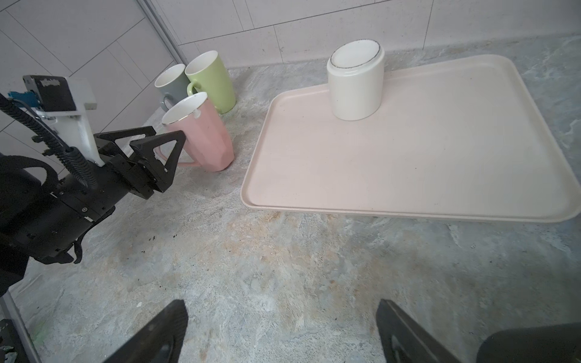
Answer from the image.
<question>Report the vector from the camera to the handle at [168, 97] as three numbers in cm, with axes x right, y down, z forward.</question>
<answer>(-26.6, -20.8, 47.9)</answer>
